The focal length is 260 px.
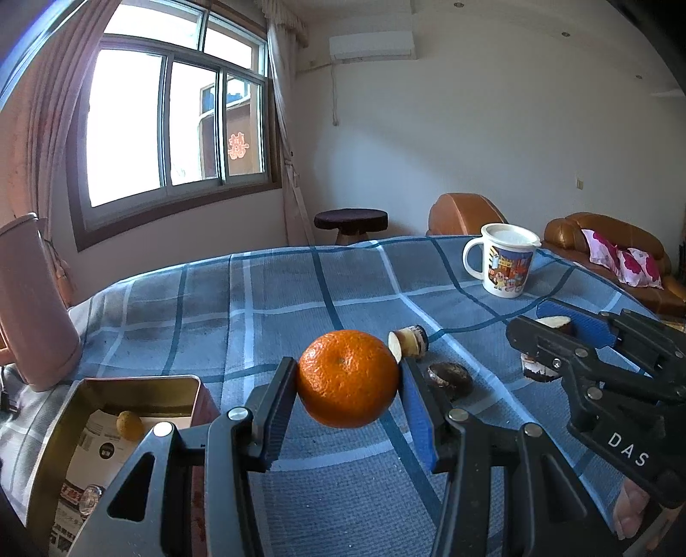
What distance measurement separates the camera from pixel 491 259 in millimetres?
351

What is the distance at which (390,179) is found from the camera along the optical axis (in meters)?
2.29

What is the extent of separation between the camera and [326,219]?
204.1 centimetres

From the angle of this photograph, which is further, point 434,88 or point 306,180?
point 306,180

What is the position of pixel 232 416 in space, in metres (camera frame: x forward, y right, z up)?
(0.073, -0.036, -0.039)

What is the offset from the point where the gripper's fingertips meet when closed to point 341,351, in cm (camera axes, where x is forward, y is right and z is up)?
(-2.1, -0.1, 1.1)

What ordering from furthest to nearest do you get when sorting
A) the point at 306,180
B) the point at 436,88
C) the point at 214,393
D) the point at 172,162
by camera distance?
the point at 306,180 → the point at 436,88 → the point at 172,162 → the point at 214,393

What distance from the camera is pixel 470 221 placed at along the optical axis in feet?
3.85

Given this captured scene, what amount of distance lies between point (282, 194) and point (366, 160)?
33.53 inches

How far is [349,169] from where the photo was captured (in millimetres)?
2328

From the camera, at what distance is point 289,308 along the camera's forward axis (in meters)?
0.33

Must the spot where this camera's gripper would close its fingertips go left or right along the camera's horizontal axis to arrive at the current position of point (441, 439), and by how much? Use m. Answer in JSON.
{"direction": "right", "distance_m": 0.030}

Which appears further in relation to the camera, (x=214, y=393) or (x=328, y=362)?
(x=214, y=393)

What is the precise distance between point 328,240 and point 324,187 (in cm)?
55.6

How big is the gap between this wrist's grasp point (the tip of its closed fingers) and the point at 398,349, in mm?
119

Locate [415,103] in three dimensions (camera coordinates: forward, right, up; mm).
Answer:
(1877, 640, 1758)

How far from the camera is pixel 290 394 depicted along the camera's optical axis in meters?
0.10

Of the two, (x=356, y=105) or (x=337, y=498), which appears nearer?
(x=337, y=498)

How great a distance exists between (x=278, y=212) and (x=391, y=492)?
2385 mm

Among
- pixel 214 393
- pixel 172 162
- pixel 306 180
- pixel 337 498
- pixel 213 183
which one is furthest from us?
pixel 306 180

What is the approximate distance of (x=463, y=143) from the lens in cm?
194.4

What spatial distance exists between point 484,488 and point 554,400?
0.690 feet

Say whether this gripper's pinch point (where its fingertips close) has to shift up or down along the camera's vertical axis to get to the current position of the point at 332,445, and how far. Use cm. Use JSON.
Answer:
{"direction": "down", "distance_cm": 7.2}

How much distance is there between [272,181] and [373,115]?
1132 millimetres

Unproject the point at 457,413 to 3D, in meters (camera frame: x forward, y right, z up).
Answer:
(0.076, 0.037, -0.039)

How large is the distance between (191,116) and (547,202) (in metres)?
3.06

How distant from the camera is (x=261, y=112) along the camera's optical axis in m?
1.80
